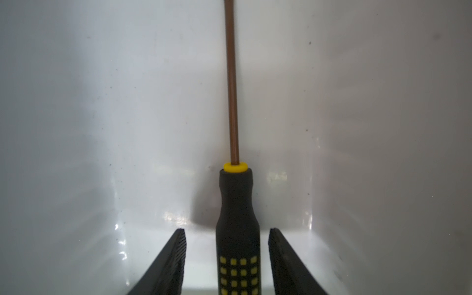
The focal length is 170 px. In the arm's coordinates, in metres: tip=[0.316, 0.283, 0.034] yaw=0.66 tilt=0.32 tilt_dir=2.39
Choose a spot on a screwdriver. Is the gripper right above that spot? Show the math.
Screwdriver: at (238, 238)
Spot straight below the gripper: (230, 237)
Error right in the image ≈ 0.005 m
Error up in the image ≈ 0.005 m
Image right, in the arm's axes = (cos(yaw), sin(yaw)) = (cos(0.66), sin(0.66)) = (0.790, 0.613)
Image up, in the arm's axes = (-sin(yaw), cos(yaw)) = (-0.613, 0.790)
Move = error right × image right + error up × image up = 0.005 × (0.790, 0.613) + 0.005 × (-0.613, 0.790) = (0.001, 0.007) m
Goal = tip + move = (0.316, 0.283) + (0.001, 0.007) = (0.317, 0.290) m
Distance to move = √(0.001² + 0.007²) = 0.007 m
Lined up (within 0.02 m)? 0.007 < 0.02, so yes
